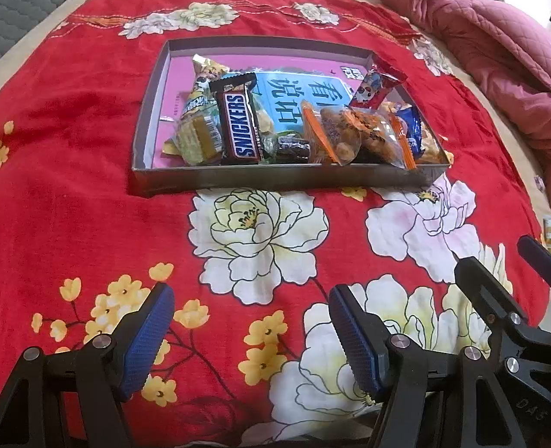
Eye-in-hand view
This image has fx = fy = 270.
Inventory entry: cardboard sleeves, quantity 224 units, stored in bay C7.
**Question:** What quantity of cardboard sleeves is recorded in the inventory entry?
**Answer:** 224 units

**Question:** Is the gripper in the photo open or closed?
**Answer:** Open

**Question:** Check if pixel (122, 341) is closer to camera than the red cloth at (55, 198). Return JSON.
**Answer:** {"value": true}

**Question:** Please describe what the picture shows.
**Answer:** The picture shows a shallow grey box of packaged snacks on a red fabric with a floral pattern, with black gripper fingers in the foreground.

**Question:** the depth at pixel (241, 391) (millimetres)? No need to be exact. Return JSON.
**Answer:** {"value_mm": 142}

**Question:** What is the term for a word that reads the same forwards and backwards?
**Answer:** A palindrome

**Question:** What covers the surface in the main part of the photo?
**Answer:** A red floral cloth

